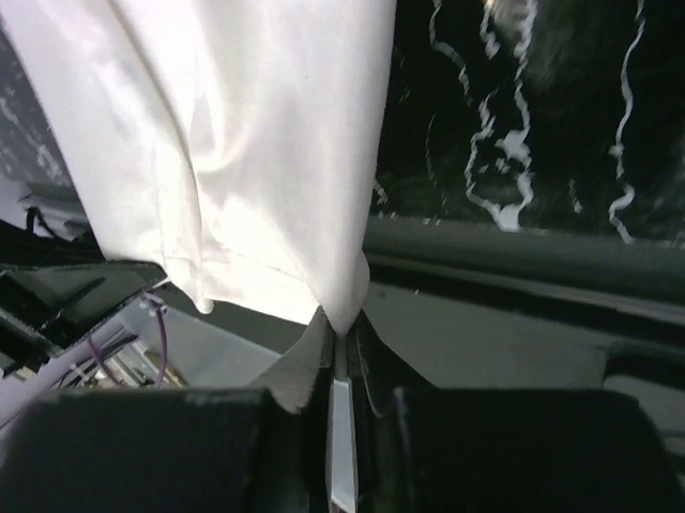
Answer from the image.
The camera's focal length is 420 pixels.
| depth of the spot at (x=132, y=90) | 21 centimetres. |
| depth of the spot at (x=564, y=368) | 18 centimetres. |
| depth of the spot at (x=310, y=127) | 16 centimetres. |
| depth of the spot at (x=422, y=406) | 4 centimetres. |
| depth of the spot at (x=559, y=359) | 18 centimetres. |
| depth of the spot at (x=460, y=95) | 13 centimetres. |
